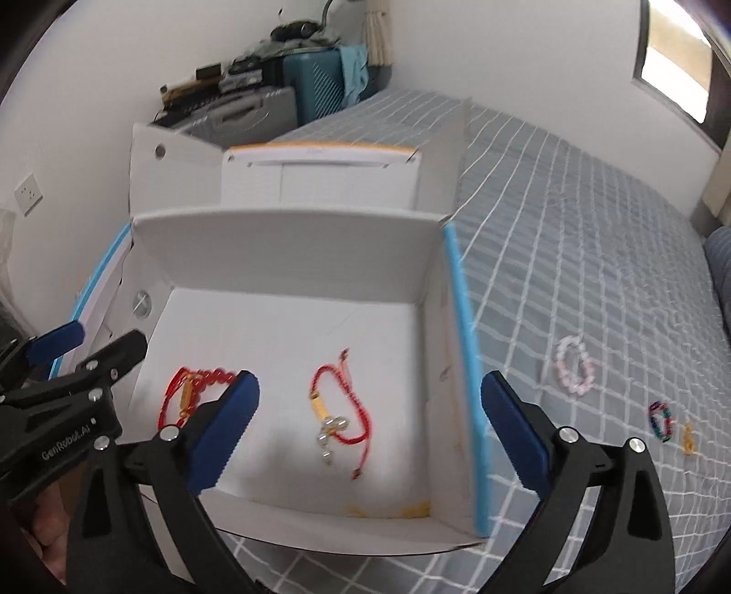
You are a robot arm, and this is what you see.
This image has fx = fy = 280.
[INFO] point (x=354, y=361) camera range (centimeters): 27.0
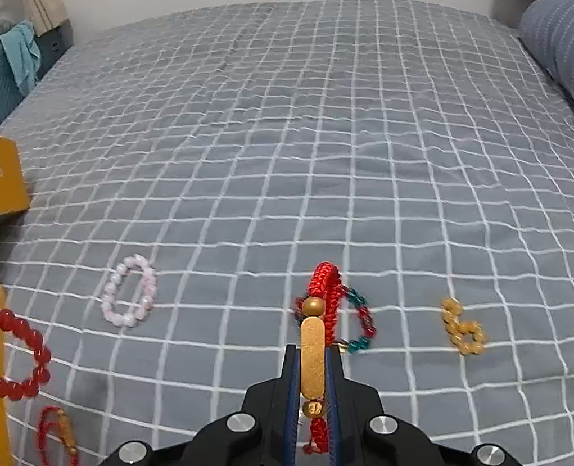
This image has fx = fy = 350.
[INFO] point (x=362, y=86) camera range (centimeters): 57.9
